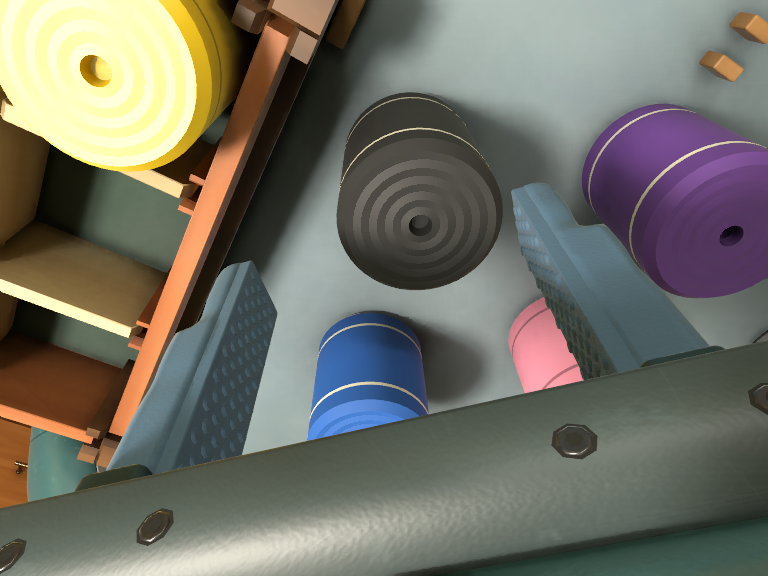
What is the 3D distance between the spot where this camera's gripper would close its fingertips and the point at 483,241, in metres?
0.04

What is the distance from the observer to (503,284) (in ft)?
0.91

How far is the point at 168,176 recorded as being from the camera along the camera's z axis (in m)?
0.18

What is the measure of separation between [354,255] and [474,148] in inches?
2.15

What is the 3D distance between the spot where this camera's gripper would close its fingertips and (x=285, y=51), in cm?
7.2

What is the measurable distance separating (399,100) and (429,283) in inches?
2.99

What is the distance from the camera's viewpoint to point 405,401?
232 millimetres

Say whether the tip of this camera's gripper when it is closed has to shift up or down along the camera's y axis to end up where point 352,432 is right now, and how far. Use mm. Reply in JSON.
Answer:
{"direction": "down", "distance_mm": 28}

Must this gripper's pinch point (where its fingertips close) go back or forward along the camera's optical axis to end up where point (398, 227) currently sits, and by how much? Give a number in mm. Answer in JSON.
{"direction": "forward", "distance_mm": 26}

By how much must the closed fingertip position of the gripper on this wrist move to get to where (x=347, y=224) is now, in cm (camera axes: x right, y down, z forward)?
(-1.3, -1.2, 2.5)

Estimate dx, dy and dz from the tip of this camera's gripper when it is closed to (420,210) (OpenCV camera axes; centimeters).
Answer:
(1.1, -1.6, 2.3)

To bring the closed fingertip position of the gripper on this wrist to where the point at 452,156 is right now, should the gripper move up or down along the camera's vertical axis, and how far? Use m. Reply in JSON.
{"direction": "up", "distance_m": 0.032}

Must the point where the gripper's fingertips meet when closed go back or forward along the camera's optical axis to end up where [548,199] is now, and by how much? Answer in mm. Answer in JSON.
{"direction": "back", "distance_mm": 22}

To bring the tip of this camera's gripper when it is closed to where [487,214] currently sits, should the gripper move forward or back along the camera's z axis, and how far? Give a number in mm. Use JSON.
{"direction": "forward", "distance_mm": 24}

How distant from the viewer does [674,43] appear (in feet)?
0.71

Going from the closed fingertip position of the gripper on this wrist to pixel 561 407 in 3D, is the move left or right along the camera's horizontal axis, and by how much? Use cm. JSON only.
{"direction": "right", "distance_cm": 2.0}

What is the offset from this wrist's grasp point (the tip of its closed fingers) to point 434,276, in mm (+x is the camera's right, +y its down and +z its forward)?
(17, 5, 37)

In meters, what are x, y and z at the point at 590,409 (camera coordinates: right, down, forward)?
(0.024, 0.014, 0.060)

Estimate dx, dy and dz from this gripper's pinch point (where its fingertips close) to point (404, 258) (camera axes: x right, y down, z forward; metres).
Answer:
(0.006, -0.001, 0.032)

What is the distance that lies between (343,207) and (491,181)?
0.162 feet
